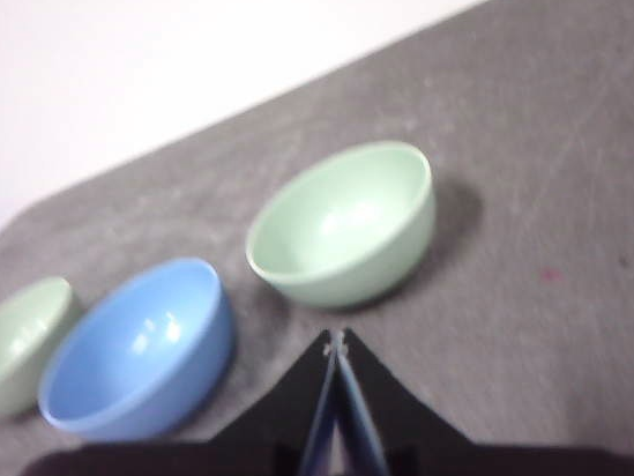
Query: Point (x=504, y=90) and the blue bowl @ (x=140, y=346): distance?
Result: 0.386 m
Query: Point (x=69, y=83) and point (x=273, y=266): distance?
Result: 0.663 m
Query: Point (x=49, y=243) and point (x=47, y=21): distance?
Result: 0.328 m
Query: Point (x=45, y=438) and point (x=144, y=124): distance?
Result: 0.587 m
